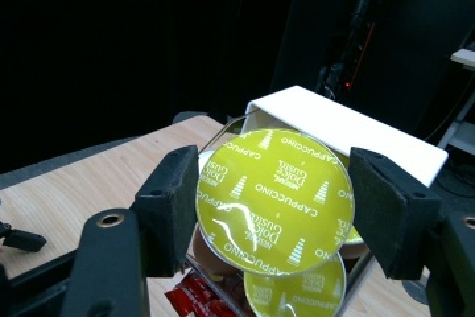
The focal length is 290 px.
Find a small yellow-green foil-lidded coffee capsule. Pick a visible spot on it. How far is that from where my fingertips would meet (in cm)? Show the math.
Where the fingertips would meet: pixel (271, 180), depth ≈ 11.2 cm
Small yellow-green foil-lidded coffee capsule: pixel (306, 293), depth ≈ 14.0 cm
Forward = object depth − fingertip depth = 14.0 − 11.2 = 2.8 cm
Right of the fingertips ≈ 2.0 cm
Down from the fingertips ≈ 5.8 cm
Straight-line distance = √(forward² + right² + down²) = √(2.8² + 2.0² + 5.8²) = 6.7 cm
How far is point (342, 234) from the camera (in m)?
0.094
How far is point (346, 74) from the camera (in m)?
1.858
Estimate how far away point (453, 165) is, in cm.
183.2
